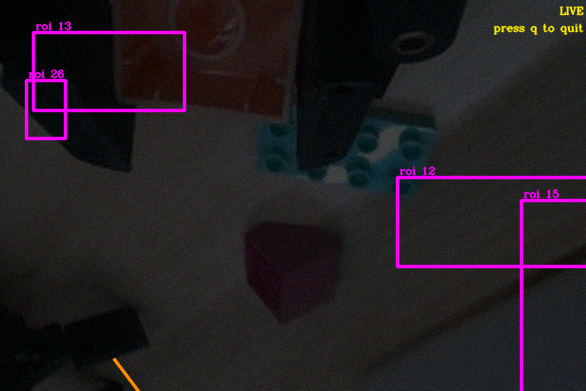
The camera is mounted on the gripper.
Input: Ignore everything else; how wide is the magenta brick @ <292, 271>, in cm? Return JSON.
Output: {"result_cm": 4.4}
